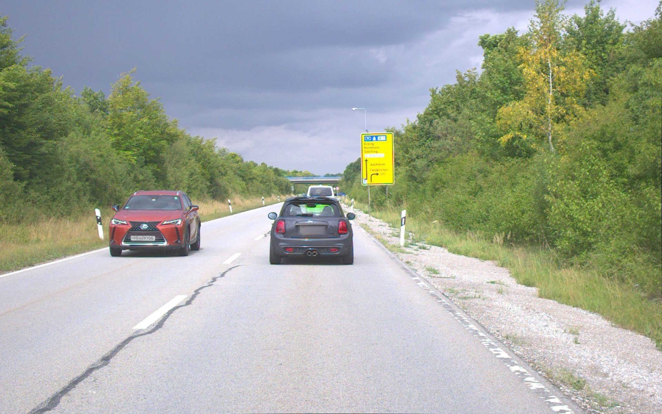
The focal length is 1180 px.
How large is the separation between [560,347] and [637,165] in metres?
14.7

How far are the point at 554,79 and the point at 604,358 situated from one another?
1021 inches

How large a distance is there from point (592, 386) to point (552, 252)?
16.4 m

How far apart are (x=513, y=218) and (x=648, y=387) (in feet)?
73.5

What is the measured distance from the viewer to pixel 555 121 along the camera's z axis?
37105mm

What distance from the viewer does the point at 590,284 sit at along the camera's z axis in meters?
19.5

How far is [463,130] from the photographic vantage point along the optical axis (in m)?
65.8

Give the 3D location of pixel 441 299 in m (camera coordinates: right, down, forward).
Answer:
(1.54, 1.31, 16.06)

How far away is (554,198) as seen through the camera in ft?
92.1

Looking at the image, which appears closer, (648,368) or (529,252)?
(648,368)

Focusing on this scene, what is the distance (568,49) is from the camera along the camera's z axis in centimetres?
4294

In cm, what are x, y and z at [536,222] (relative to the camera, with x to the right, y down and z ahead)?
(538, 50, 3059)

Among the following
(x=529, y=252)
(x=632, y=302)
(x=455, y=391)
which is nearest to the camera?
(x=455, y=391)

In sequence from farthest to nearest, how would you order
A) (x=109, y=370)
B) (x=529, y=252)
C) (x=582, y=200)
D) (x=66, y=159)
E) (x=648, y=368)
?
(x=66, y=159) → (x=529, y=252) → (x=582, y=200) → (x=648, y=368) → (x=109, y=370)

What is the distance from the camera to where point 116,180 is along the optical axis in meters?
54.5

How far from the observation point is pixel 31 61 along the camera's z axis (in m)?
43.0

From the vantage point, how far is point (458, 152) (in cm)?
6506

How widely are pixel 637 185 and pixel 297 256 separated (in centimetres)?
761

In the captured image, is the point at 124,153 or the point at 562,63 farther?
the point at 124,153

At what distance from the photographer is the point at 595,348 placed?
12.0 metres

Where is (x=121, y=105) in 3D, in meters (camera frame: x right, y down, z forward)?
(-12.43, -5.78, 70.71)

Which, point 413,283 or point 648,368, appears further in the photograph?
point 413,283

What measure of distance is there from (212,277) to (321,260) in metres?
4.90
